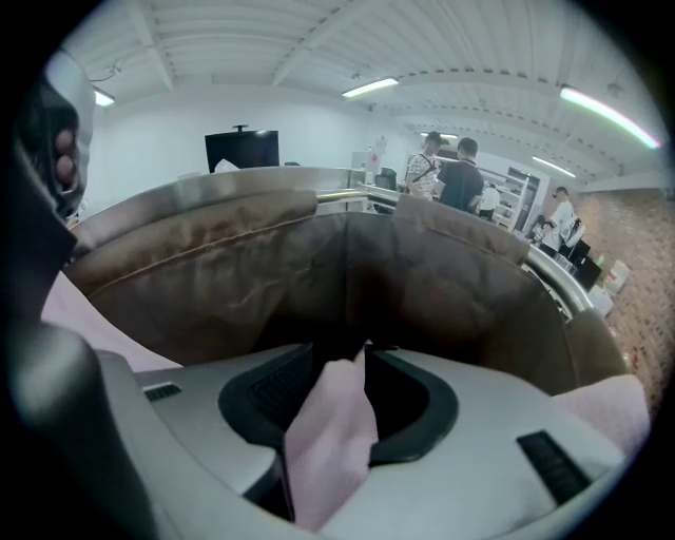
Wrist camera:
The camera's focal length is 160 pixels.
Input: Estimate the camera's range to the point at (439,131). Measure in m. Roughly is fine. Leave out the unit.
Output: 3.1
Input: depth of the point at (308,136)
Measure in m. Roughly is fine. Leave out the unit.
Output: 2.8
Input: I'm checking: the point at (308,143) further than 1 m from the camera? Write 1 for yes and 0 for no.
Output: 1
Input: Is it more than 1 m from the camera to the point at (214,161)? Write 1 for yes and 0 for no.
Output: 1
